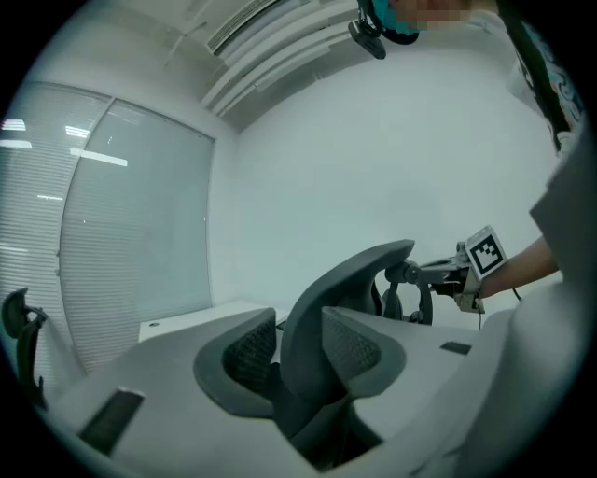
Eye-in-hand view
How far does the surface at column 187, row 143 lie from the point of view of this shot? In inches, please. 36.5in
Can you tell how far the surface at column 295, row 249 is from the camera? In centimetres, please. 91.5cm
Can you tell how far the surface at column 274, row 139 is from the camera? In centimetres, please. 109.4cm
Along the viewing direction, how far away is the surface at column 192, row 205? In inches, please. 39.0in
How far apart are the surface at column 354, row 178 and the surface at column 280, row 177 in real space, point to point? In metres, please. 0.551m
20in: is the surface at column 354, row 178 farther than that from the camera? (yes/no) Yes
